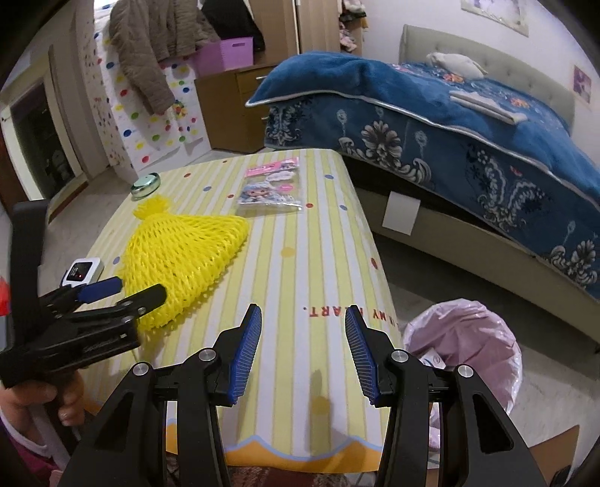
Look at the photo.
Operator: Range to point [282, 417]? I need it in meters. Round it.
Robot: About 0.14 m
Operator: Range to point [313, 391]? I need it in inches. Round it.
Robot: About 6 in
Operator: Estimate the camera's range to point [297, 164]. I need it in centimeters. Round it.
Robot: About 37 cm
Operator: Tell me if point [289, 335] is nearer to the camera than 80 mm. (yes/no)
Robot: No
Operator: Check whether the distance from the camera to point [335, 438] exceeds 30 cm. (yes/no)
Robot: No
